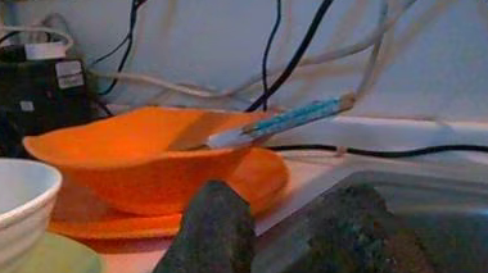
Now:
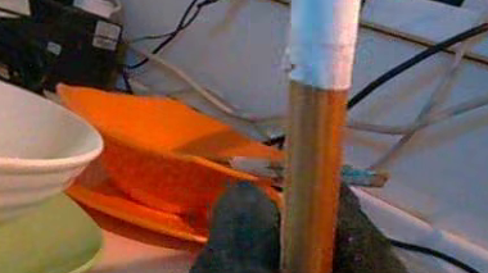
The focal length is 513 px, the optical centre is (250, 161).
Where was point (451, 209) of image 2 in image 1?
[448, 98]
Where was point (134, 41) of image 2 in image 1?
[93, 68]
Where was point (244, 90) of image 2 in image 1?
[213, 69]
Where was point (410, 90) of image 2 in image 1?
[362, 1]
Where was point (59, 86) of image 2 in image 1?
[25, 140]
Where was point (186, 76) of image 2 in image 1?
[156, 79]
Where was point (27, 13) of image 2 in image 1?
out of view
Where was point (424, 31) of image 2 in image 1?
out of view
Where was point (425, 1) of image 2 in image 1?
out of view
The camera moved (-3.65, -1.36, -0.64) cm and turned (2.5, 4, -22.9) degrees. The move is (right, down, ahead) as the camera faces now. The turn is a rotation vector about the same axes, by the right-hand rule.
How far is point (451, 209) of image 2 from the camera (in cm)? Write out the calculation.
Match in image 1: (448, 98)
Lens distortion: small
Without the rotation = (448, 98) rotated by (-2.5, -4, 22.9) degrees = (413, 194)
Shift in x = 413 - 451 = -38 px
Pixels from centre = 413 - 250 = 163 px
Depth = (focal length * move right - pixels from centre * move ahead) / shift = (513 * (-3.65) - 163 * (-0.64)) / (-38) = (-1872.45 - (-104.32)) / (-38) = -1768.13 / (-38) = 46.5 cm
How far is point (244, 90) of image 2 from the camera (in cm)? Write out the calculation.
Match in image 1: (213, 69)
Lens distortion: small
Without the rotation = (213, 69) rotated by (-2.5, -4, 22.9) degrees = (212, 77)
Shift in x = 212 - 244 = -32 px
Pixels from centre = 212 - 250 = -38 px
Depth = (focal length * move right - pixels from centre * move ahead) / shift = (513 * (-3.65) - (-38) * (-0.64)) / (-32) = (-1872.45 - 24.32) / (-32) = -1896.77 / (-32) = 59.3 cm
